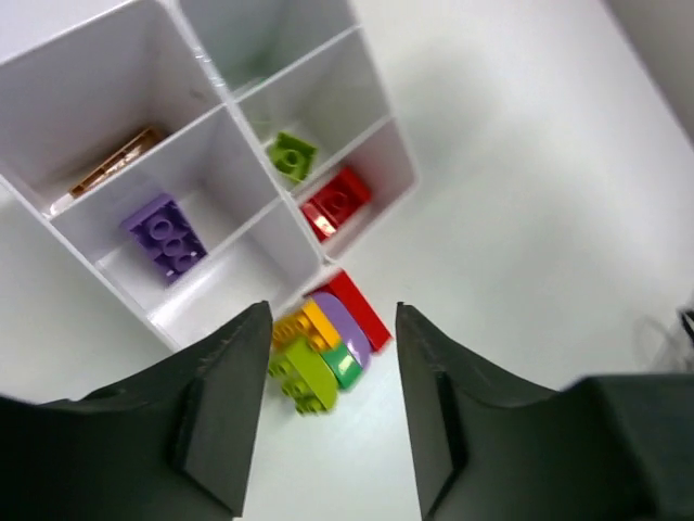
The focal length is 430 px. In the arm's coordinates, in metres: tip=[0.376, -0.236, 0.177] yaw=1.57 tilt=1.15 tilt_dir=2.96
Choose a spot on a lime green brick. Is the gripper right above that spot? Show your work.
Lime green brick: pixel (309, 382)
Spot straight below the gripper: (253, 340)
Gap right in the picture ~ 0.027 m
Gap up in the picture ~ -0.028 m
Picture right, in the arm's axes = (cos(yaw), sin(yaw)) = (cos(1.57), sin(1.57)) = (0.001, 1.000)
Picture up, in the arm's axes = (-sin(yaw), cos(yaw)) = (-1.000, 0.001)
Move = gap right * picture right + gap up * picture up = 0.027 * (0.001, 1.000) + (-0.028) * (-1.000, 0.001) = (0.028, 0.027) m
New position = tip + move = (0.376, -0.236) + (0.028, 0.027) = (0.404, -0.209) m
Length of the move = sqrt(0.028**2 + 0.027**2) = 0.039 m
Lined up (within 0.02 m)? 0.039 >= 0.02, so no
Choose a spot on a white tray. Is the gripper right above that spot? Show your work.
White tray: pixel (236, 48)
Spot straight below the gripper: (253, 340)
Gap right in the picture ~ -0.030 m
Gap up in the picture ~ 0.182 m
Picture right, in the arm's axes = (cos(yaw), sin(yaw)) = (cos(1.57), sin(1.57)) = (0.001, 1.000)
Picture up, in the arm's axes = (-sin(yaw), cos(yaw)) = (-1.000, 0.001)
Move = gap right * picture right + gap up * picture up = -0.030 * (0.001, 1.000) + 0.182 * (-1.000, 0.001) = (-0.182, -0.030) m
New position = tip + move = (0.376, -0.236) + (-0.182, -0.030) = (0.194, -0.266) m
Length of the move = sqrt((-0.182)**2 + (-0.030)**2) = 0.184 m
Lined up (within 0.02 m)? 0.184 >= 0.02, so no
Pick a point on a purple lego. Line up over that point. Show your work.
Purple lego: pixel (159, 227)
Spot straight below the gripper: (253, 340)
Gap right in the picture ~ -0.065 m
Gap up in the picture ~ 0.062 m
Picture right, in the arm's axes = (cos(yaw), sin(yaw)) = (cos(1.57), sin(1.57)) = (0.001, 1.000)
Picture up, in the arm's axes = (-sin(yaw), cos(yaw)) = (-1.000, 0.001)
Move = gap right * picture right + gap up * picture up = -0.065 * (0.001, 1.000) + 0.062 * (-1.000, 0.001) = (-0.062, -0.065) m
New position = tip + move = (0.376, -0.236) + (-0.062, -0.065) = (0.314, -0.301) m
Length of the move = sqrt((-0.062)**2 + (-0.065)**2) = 0.090 m
Lined up before moving (within 0.02 m)? 0.090 >= 0.02, so no
